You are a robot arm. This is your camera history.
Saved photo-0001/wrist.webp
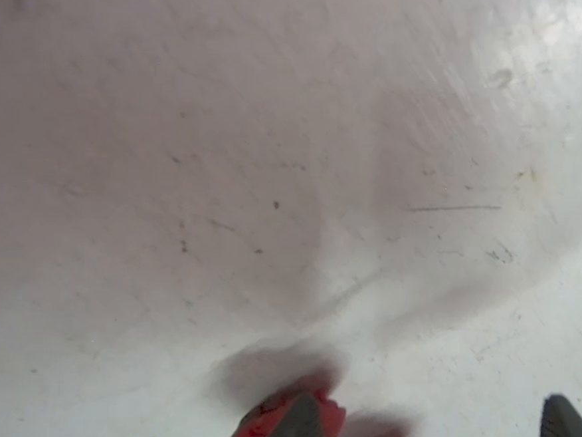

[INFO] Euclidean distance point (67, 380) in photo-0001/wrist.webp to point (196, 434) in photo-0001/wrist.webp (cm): 3.6
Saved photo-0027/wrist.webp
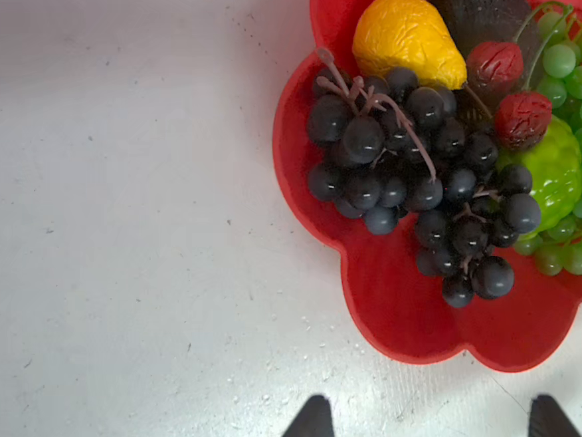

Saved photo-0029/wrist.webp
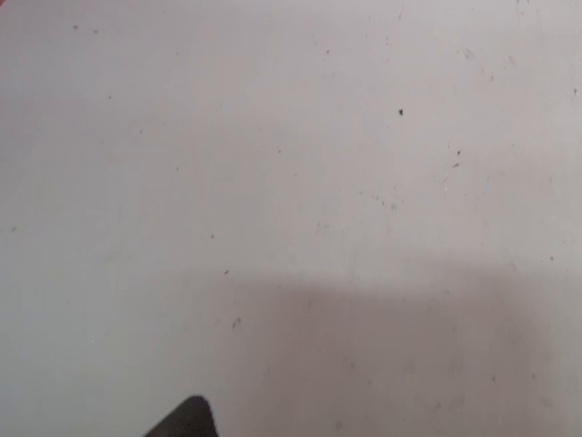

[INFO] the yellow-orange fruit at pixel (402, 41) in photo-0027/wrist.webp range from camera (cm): 20.6
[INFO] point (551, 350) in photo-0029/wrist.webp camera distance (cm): 12.3
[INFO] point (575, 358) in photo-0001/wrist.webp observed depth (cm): 11.5
